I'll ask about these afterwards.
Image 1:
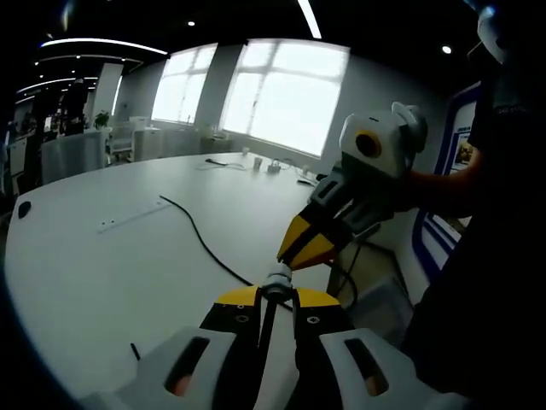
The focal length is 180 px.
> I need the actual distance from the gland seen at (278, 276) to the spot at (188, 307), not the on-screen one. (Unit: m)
0.26
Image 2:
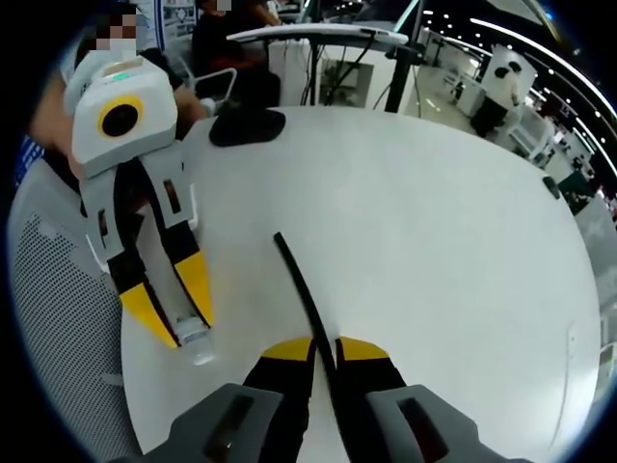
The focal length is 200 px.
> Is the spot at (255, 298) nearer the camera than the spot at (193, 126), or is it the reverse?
spot at (255, 298)
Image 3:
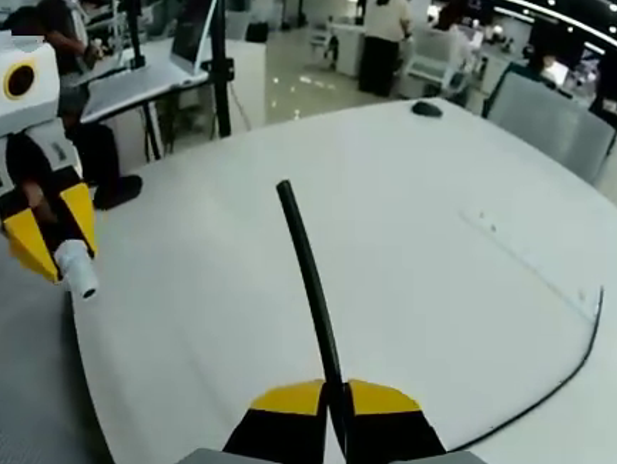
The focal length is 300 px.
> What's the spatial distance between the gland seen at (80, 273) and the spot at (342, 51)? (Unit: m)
4.42
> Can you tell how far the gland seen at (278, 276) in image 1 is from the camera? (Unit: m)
0.12
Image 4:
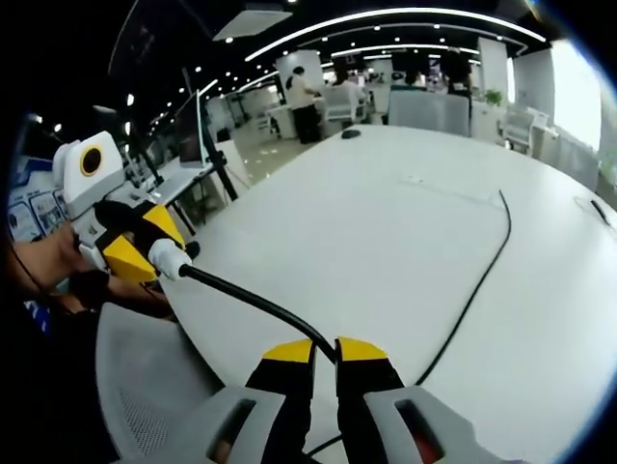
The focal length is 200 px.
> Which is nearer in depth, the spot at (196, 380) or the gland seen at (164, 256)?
gland seen at (164, 256)
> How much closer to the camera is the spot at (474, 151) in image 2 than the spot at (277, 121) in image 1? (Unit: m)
2.14
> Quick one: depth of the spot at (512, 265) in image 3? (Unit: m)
0.38
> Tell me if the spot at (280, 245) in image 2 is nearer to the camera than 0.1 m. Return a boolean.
False
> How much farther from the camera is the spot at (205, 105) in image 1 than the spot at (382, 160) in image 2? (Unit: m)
2.51
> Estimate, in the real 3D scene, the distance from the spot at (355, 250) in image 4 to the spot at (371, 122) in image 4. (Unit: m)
3.41
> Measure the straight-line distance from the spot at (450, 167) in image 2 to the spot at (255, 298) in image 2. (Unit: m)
0.29
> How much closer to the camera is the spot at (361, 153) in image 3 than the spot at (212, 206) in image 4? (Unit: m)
1.68
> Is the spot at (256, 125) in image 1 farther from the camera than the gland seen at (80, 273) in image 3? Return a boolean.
True
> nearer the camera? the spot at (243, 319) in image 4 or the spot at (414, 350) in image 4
spot at (414, 350) in image 4
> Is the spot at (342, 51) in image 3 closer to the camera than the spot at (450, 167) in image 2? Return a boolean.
False
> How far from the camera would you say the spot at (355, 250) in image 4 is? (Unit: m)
0.36
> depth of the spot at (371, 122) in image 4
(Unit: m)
2.97
